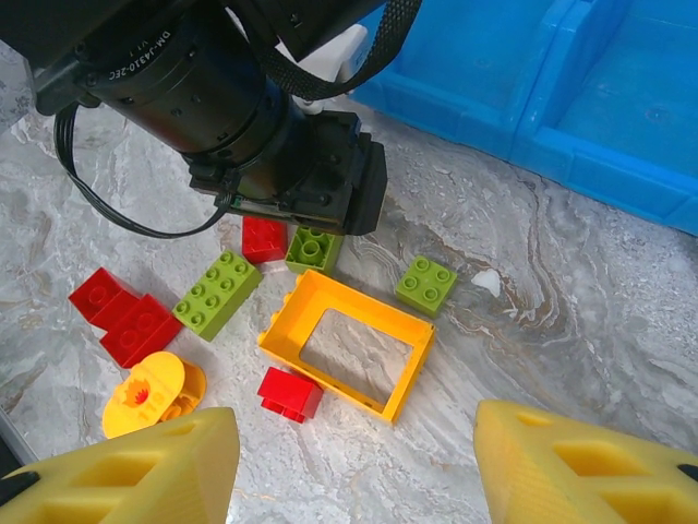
The estimated depth of the small red block @ (289,393) from the camera is 261 mm.
The image puts point (41,204) at a depth of 412 mm.
As the crow flies, point (67,423) to the small red block @ (289,393) is 180 mm.
Seen from the camera, point (618,355) lies at a depth of 269 mm.
The estimated distance from point (41,204) to point (590,302) is 488 mm.
In this image, the depth of point (261,367) is roughly 303 mm.
The depth of point (67,423) is 308 mm.
Of the two, point (550,464) and point (296,382), the one nearest the camera is point (550,464).
